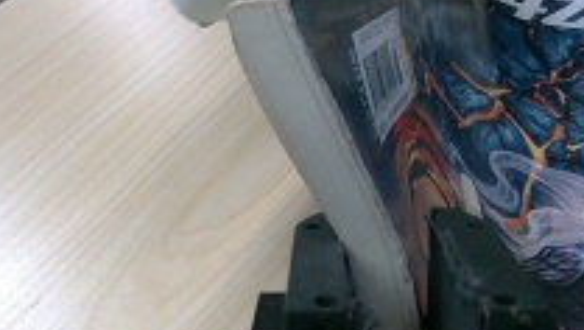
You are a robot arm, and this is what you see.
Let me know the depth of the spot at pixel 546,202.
About 19.0 cm
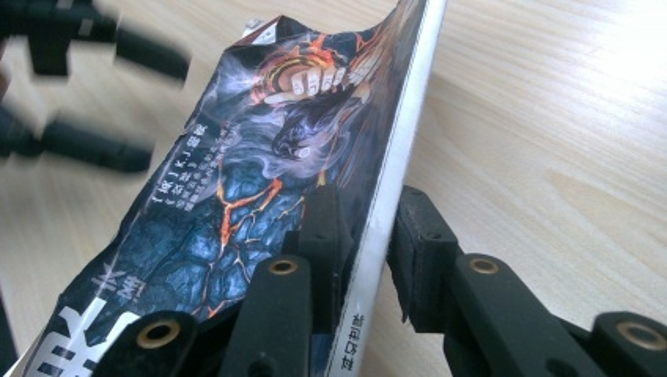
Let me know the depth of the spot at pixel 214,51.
About 27.8 cm
